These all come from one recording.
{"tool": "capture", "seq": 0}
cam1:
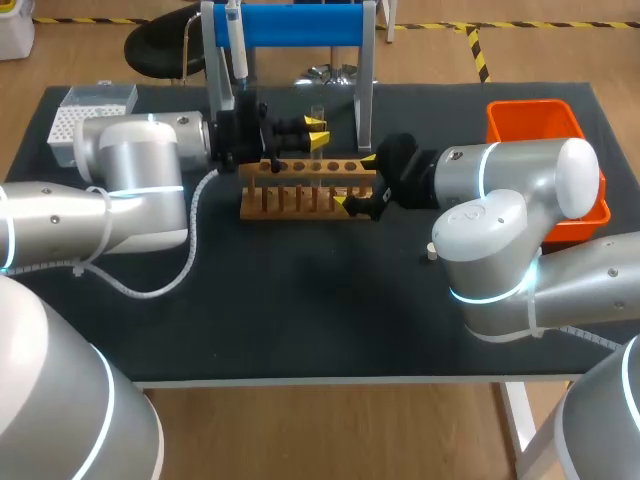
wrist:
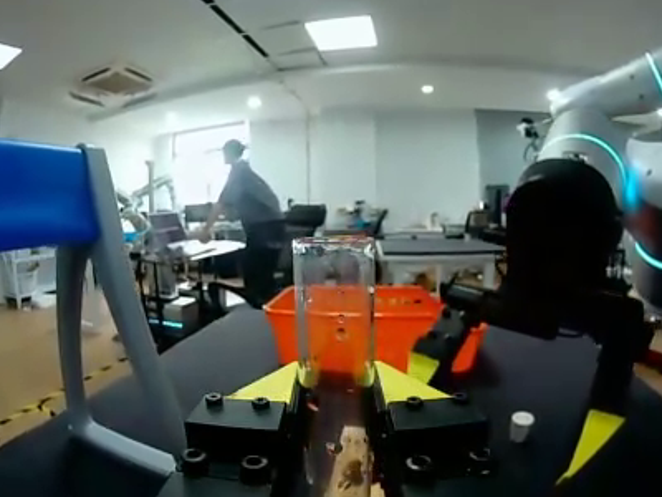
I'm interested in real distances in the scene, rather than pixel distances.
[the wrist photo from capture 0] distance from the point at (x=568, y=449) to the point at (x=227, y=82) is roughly 15 feet
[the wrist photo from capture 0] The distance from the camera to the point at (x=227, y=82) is 12 feet.
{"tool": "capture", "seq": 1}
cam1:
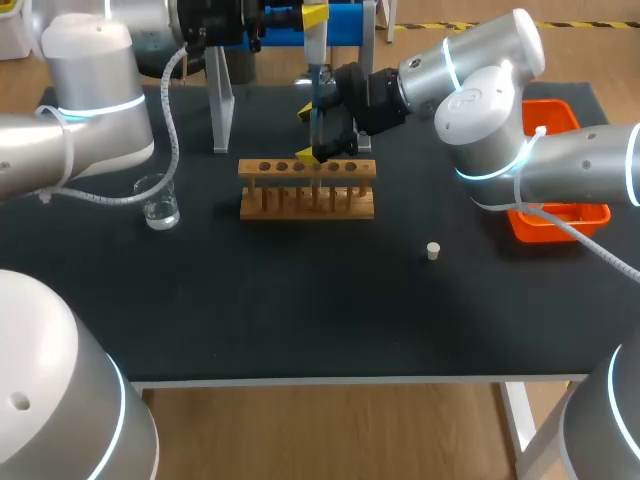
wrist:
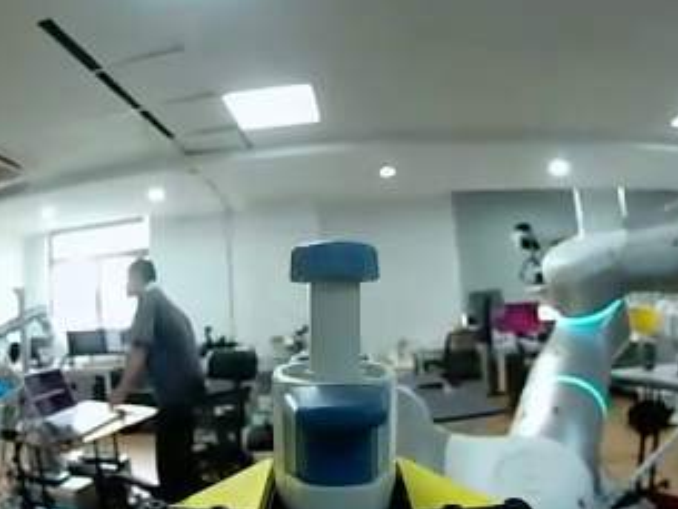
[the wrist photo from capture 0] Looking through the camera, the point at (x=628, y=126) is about 13 feet away.
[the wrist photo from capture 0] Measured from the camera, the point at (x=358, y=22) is 9 feet away.
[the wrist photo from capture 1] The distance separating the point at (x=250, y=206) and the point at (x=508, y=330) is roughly 11 feet.
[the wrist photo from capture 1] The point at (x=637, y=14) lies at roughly 6 feet from the camera.
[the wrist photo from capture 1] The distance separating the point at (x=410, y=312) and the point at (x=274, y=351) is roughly 5 feet.
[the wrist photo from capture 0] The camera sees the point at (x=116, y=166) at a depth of 16 feet.
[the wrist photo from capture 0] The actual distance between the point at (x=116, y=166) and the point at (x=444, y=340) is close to 19 feet.
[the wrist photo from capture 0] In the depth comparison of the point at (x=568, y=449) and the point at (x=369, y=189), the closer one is the point at (x=568, y=449).
